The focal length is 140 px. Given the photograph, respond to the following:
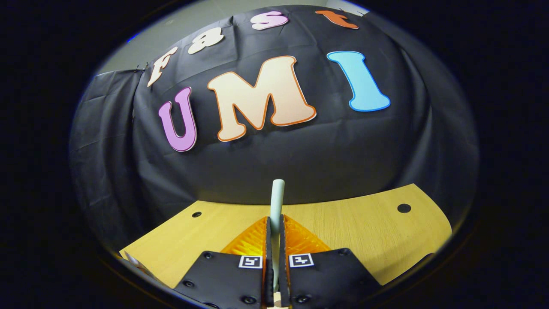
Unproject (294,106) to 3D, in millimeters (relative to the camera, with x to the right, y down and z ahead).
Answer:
(64, -184, 404)

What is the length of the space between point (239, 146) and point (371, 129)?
470mm

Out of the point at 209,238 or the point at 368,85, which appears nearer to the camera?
the point at 368,85

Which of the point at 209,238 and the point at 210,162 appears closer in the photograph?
the point at 209,238

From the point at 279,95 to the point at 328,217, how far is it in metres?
0.48

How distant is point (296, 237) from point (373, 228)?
1.120 feet

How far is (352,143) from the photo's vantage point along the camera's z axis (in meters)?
0.39

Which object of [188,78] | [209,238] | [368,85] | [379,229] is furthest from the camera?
[188,78]

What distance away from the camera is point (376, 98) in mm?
324

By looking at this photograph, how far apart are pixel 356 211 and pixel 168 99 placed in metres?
0.94

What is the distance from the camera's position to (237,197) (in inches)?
22.71

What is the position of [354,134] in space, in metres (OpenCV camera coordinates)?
(0.254, -0.084, 0.383)

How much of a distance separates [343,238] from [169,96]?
911mm

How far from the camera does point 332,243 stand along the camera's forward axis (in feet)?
0.88

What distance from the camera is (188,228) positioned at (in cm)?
41.7

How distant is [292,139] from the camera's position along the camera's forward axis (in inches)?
17.24

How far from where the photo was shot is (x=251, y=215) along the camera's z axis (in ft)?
1.61

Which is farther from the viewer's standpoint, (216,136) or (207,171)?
(207,171)

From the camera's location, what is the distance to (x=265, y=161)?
486 mm

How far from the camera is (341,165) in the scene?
16.77 inches

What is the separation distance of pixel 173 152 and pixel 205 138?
0.21m

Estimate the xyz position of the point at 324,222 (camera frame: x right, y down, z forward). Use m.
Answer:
(0.155, 0.229, 0.364)

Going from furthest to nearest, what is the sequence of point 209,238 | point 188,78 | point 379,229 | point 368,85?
point 188,78 > point 209,238 > point 368,85 > point 379,229
